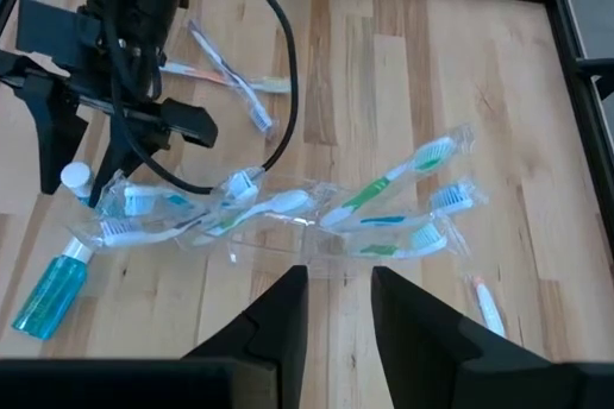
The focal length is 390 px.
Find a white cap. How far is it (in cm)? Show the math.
Pixel: (77, 180)
Edge pixels: (76, 162), (76, 195)
Size in pixels = 195 − 162 = 33 px
True size ≈ 2.6 cm
Distance = focal length × true size / size in pixels = 390 × 2.6 / 33 = 30.7 cm
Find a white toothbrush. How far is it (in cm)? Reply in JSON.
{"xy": [294, 200], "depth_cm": 23.8}
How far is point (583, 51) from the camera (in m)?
0.528
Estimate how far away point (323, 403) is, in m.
0.343
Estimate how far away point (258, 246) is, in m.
0.389
